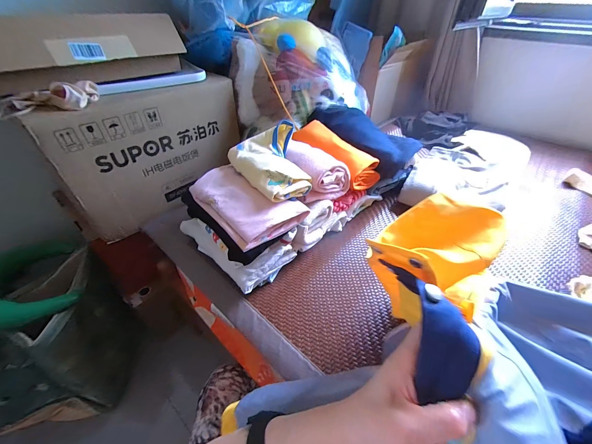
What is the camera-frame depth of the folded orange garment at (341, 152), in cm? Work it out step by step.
Edge pixels: (306, 124), (375, 183)
True size across the line of sight ≈ 21.9 cm
Size in pixels = √((375 − 306)² + (183 − 124)²) = 91 px
Focal length ≈ 250 px
Depth = focal length × true size / size in pixels = 250 × 21.9 / 91 = 60.2 cm
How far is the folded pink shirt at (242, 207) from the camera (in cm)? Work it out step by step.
Edge pixels: (216, 167), (281, 235)
True size across the line of sight ≈ 17.0 cm
Size in pixels = √((281 − 216)² + (235 − 167)²) = 94 px
Depth = focal length × true size / size in pixels = 250 × 17.0 / 94 = 45.2 cm
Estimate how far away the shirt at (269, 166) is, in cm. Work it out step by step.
Edge pixels: (264, 131), (299, 197)
True size across the line of sight ≈ 14.3 cm
Size in pixels = √((299 − 264)² + (197 − 131)²) = 75 px
Depth = focal length × true size / size in pixels = 250 × 14.3 / 75 = 47.7 cm
